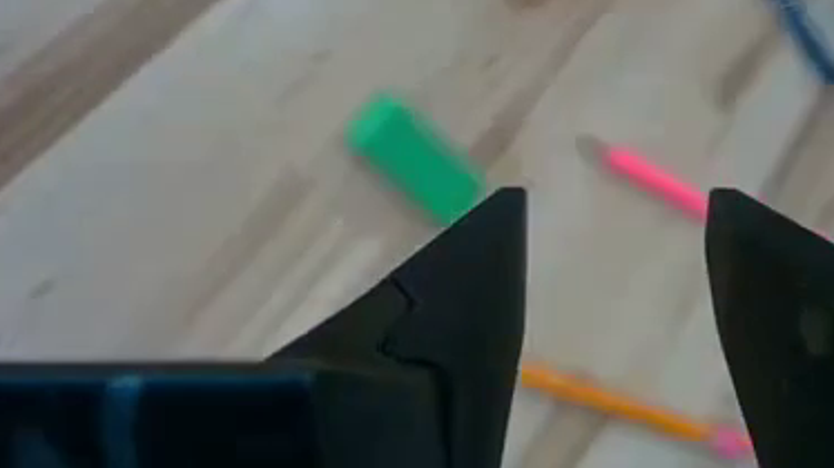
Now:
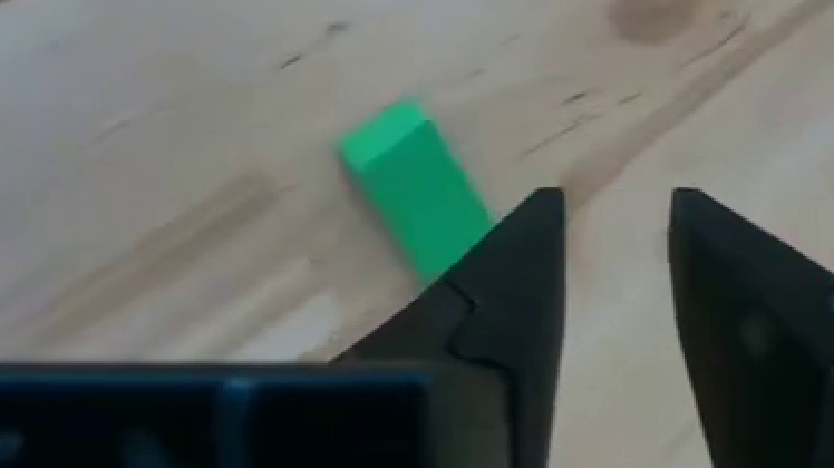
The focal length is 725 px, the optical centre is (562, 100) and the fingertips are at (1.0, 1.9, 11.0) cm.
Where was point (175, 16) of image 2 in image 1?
[210, 80]
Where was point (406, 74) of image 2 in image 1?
[377, 75]
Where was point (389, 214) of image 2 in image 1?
[389, 174]
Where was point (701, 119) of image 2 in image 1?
[582, 54]
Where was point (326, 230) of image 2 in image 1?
[351, 195]
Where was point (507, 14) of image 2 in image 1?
[432, 15]
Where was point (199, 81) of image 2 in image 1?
[239, 118]
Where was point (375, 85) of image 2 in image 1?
[357, 88]
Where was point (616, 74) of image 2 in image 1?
[516, 37]
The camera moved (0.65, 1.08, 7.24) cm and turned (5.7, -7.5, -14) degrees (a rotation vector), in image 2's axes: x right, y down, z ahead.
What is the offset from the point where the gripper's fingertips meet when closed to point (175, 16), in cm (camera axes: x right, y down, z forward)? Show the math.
Match in image 1: (210, 80)
Lens distortion: small
With the camera's turn undone = (210, 80) rotated by (-5.7, 7.5, 14) degrees = (327, 82)
Disparity in x = 327 - 175 = 152 px
Pixels from centre = 327 - 562 = -235 px
Depth = (focal length · move right - pixels from centre · move ahead) / disparity = (725 · 0.65 - (-235) · 7.24) / 152 = (471.25 - (-1701.4)) / 152 = 2172.65 / 152 = 14.3 cm
Right of the camera = (x - centre x) · depth / focal length = (175 - 562) · 14.3 / 725 = -7.6 cm
Down from the camera = (y - centre y) · depth / focal length = (16 - 100) · 14.3 / 725 = -1.7 cm
From the fingertips = (right, down, depth) - fingertips = (-7.6, -1.7, 14.3) - (1.0, 1.9, 11.0) = (-8.6, -3.6, 3.3) cm
Between the fingers? no
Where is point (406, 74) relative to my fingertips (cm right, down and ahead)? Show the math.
Match in image 1: (377, 75)
Lens distortion: small
With the camera's turn undone = (377, 75) rotated by (-5.7, 7.5, 14) degrees = (477, 115)
Disparity in x = 477 - 406 = 71 px
Pixels from centre = 477 - 562 = -85 px
Depth = (focal length · move right - pixels from centre · move ahead) / disparity = (725 · 0.65 - (-85) · 7.24) / 71 = (471.25 - (-615.4)) / 71 = 1086.65 / 71 = 15.3 cm
Right of the camera = (x - centre x) · depth / focal length = (406 - 562) · 15.3 / 725 = -3.3 cm
Down from the camera = (y - centre y) · depth / focal length = (74 - 100) · 15.3 / 725 = -0.5 cm
From the fingertips = (right, down, depth) - fingertips = (-3.3, -0.5, 15.3) - (1.0, 1.9, 11.0) = (-4.3, -2.4, 4.3) cm
Between the fingers? no
